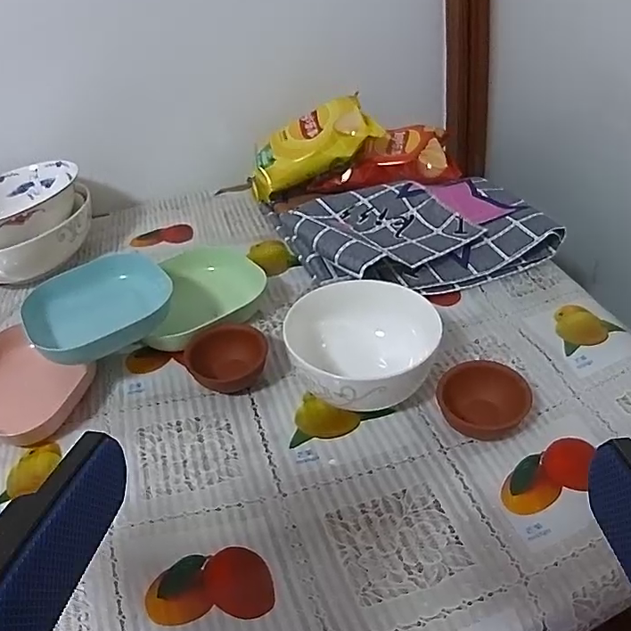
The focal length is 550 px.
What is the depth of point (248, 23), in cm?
70.2
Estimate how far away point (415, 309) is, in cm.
44.8
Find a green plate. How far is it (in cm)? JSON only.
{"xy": [219, 283], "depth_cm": 57.2}
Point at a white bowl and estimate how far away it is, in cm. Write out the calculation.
Pixel: (363, 340)
Endpoints: (286, 345), (438, 345)
Apparent size = 438 - 286 = 152 px
Actual size ≈ 11.7 cm
Distance from the camera = focal length * actual size / apparent size = 550 * 11.7 / 152 = 42.3 cm
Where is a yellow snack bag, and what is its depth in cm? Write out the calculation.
Pixel: (323, 139)
Endpoints: (251, 181), (365, 115)
Apparent size = sqrt((365 - 251)^2 + (181 - 115)^2) = 132 px
Actual size ≈ 16.8 cm
Distance from the camera = focal length * actual size / apparent size = 550 * 16.8 / 132 = 70.0 cm
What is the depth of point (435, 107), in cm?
87.6
